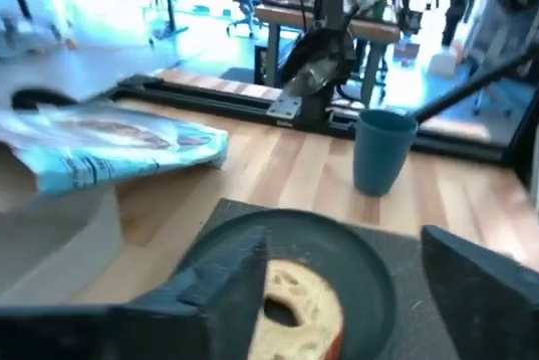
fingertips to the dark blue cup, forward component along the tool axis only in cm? 30.3 cm
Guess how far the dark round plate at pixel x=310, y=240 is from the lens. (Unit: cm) 35.4 cm
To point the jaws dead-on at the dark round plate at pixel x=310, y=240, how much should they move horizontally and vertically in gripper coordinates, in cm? left 1.6 cm, down 12.4 cm
